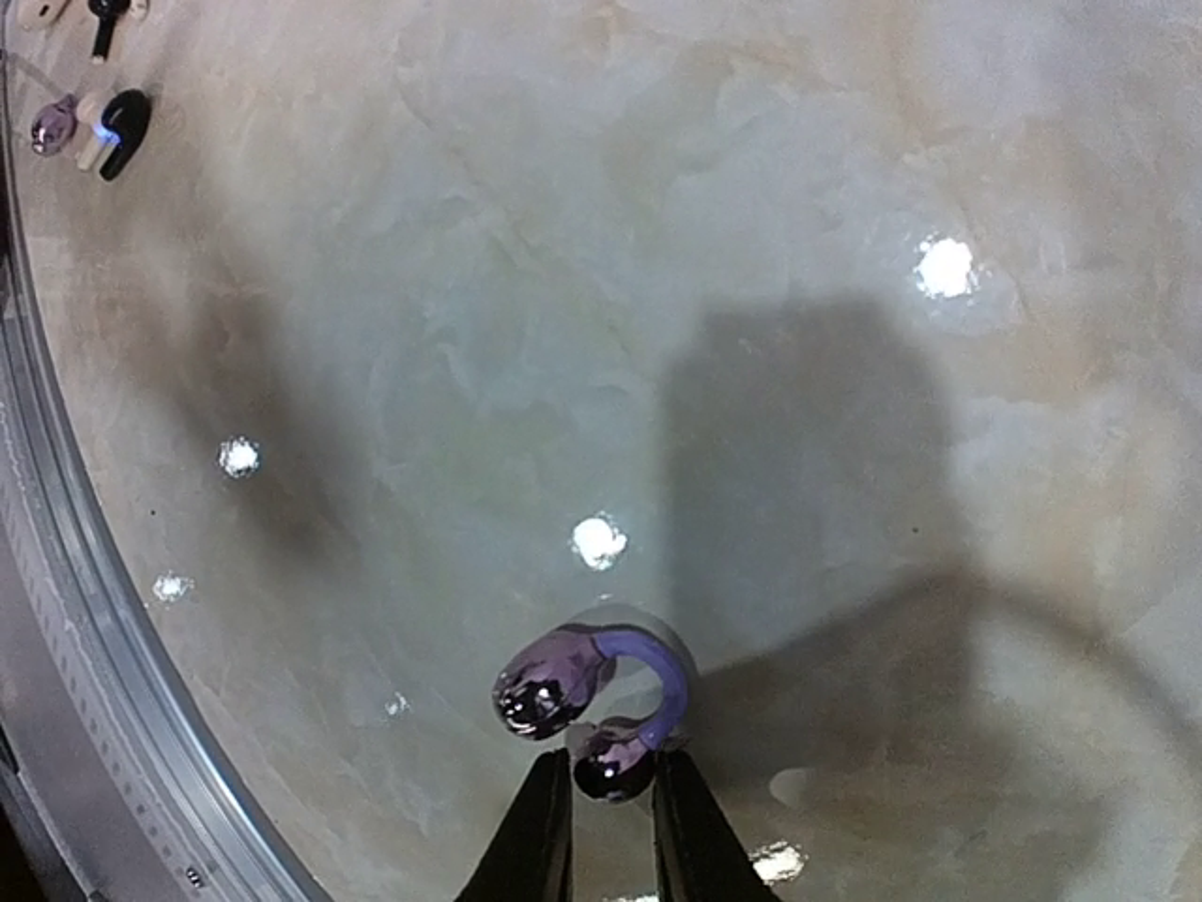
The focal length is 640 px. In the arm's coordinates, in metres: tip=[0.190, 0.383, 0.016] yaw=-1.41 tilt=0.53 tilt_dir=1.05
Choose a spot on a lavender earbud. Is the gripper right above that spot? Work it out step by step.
Lavender earbud: at (556, 675)
Spot straight below the gripper: (612, 778)
Error right in the image: about -0.007 m
Error up in the image: about 0.020 m
Image right, in the arm's axes = (cos(yaw), sin(yaw)) = (cos(-1.41), sin(-1.41)) = (0.160, -0.987)
Image up, in the arm's axes = (-sin(yaw), cos(yaw)) = (0.987, 0.160)
Move = error right * image right + error up * image up = -0.007 * (0.160, -0.987) + 0.020 * (0.987, 0.160) = (0.019, 0.010) m
Goal = tip + move = (0.190, 0.383) + (0.019, 0.010) = (0.209, 0.393) m
Distance to move = sqrt(0.019^2 + 0.010^2) = 0.021 m
Lined up (within 0.02 m)? 0.021 >= 0.02, so no
